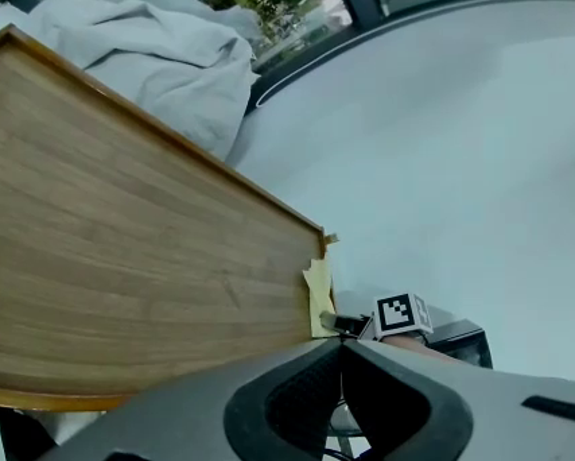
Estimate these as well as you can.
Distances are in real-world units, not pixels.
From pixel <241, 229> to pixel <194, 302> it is 5 inches.
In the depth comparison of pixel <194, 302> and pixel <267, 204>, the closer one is pixel <194, 302>.
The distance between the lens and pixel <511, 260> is 27 inches.
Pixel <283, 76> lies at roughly 22 inches from the camera.
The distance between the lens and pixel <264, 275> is 13 inches.
